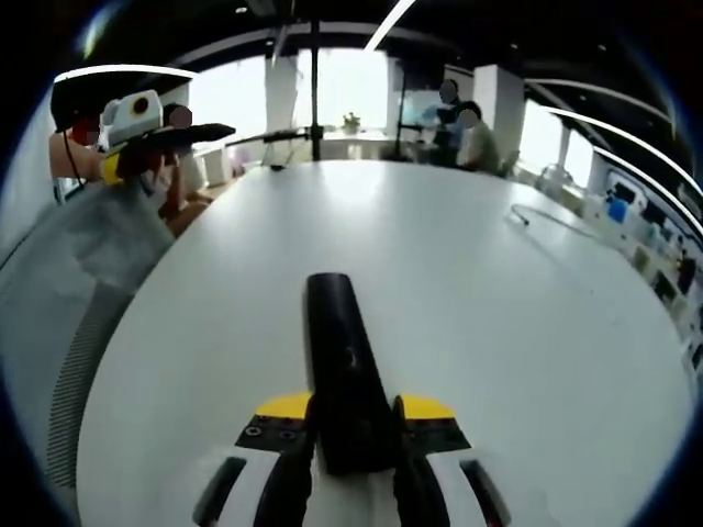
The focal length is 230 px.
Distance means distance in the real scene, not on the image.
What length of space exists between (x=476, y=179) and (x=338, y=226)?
620mm

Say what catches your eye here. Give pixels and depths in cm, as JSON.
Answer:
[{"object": "desk", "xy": [527, 329], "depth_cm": 16.3}, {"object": "remote", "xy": [338, 357], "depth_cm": 12.9}]

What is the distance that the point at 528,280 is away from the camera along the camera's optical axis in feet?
0.719

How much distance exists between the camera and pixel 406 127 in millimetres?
1557

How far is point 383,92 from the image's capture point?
2.544m

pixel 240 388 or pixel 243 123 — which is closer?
pixel 240 388

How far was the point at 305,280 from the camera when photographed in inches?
8.23

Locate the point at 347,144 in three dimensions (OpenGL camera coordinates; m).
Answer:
(-0.043, 1.295, -1.872)

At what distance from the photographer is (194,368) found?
13.2 cm

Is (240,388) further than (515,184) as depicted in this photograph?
No

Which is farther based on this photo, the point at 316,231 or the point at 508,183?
the point at 508,183

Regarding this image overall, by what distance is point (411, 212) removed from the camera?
1.128ft

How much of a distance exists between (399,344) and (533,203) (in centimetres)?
70.0

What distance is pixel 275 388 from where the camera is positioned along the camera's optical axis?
129mm

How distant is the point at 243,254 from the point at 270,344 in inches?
5.32

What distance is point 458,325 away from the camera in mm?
170

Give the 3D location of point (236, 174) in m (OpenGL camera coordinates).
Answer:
(-2.052, 1.963, -3.430)

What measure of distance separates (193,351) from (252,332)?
5.1 centimetres
